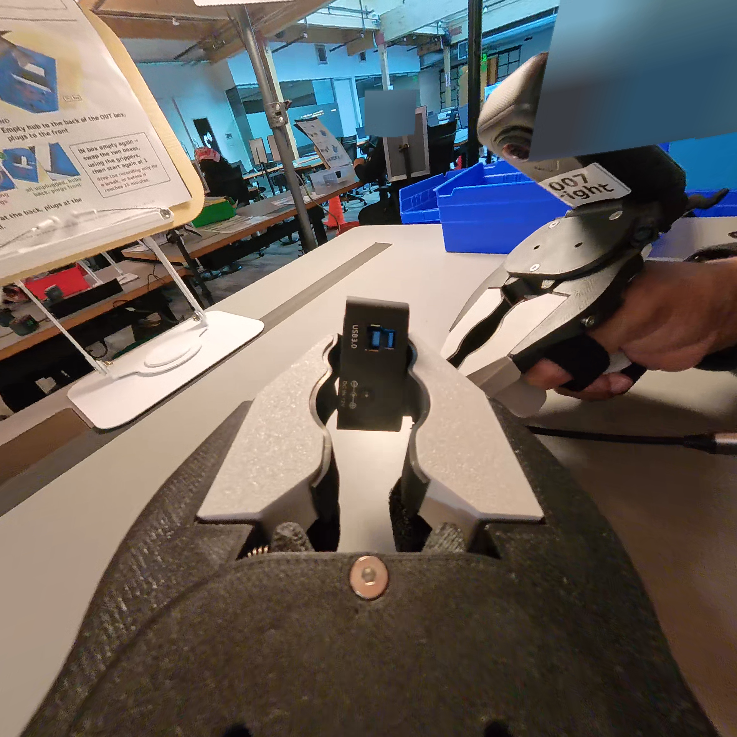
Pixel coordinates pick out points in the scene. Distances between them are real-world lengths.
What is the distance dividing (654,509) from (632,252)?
0.145m

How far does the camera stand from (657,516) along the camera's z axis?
0.572ft

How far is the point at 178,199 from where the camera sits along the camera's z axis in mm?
419

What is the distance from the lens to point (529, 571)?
54mm

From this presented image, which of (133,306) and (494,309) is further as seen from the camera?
(133,306)

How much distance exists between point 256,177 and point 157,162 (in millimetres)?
5397

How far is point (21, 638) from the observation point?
0.608 feet

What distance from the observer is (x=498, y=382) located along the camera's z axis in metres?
0.164

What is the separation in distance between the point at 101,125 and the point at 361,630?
539 millimetres

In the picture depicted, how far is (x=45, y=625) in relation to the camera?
0.189 meters

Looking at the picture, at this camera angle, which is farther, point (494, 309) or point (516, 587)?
point (494, 309)

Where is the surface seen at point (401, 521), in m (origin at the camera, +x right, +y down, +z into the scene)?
(0.021, 0.098, 0.198)

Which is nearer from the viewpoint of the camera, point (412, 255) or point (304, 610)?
point (304, 610)

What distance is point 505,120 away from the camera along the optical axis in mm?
144

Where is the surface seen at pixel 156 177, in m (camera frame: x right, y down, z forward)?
(-0.273, -0.245, 0.398)

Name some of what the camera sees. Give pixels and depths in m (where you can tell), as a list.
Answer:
- black cable [618,439]
- black USB hub [375,358]: 0.113 m
- stand [79,119]: 0.343 m

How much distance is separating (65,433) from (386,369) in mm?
413

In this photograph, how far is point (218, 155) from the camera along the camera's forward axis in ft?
11.032
